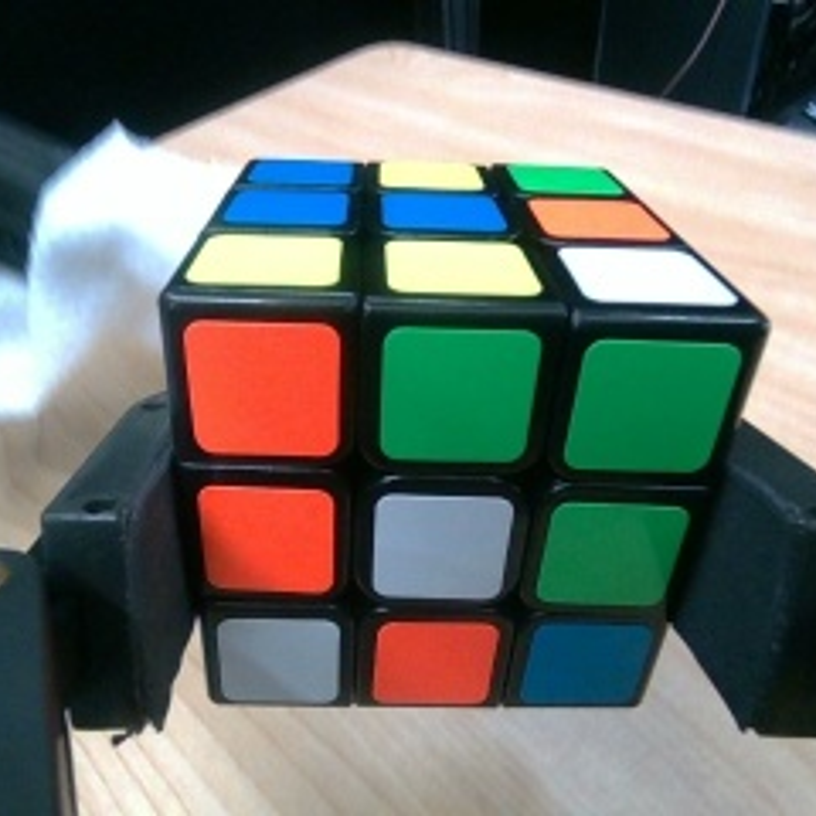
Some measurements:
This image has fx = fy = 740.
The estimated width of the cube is 55 mm.
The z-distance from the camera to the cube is 73 mm.
